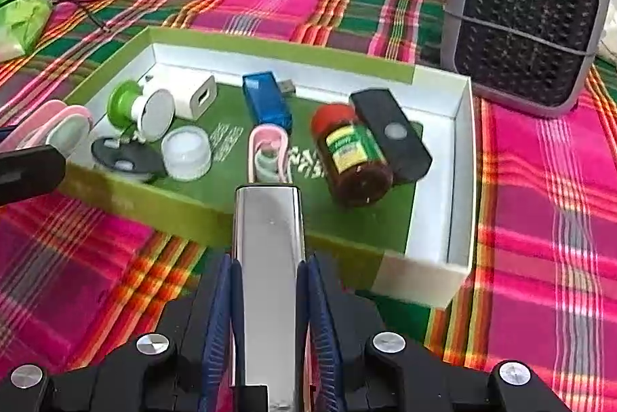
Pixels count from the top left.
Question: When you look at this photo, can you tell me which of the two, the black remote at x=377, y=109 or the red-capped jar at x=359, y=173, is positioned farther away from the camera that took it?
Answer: black remote

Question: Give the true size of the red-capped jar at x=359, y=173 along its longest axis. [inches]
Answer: 2.3

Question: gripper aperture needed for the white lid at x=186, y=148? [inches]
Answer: 1.1

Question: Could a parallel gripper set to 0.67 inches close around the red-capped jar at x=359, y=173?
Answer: no

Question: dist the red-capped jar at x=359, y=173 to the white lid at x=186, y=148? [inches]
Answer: 3.7

